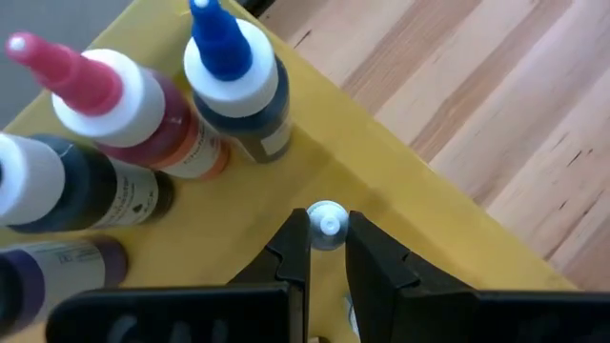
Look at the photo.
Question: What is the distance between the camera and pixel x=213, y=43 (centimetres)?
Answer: about 7.6 cm

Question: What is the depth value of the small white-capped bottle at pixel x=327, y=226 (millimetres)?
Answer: about 99 mm

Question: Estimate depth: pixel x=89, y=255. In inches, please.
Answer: about 5.7 in

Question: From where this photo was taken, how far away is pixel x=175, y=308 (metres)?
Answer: about 0.035 m

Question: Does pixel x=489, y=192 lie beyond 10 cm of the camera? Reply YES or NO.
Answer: YES

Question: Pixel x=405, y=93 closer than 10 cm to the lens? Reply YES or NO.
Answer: NO

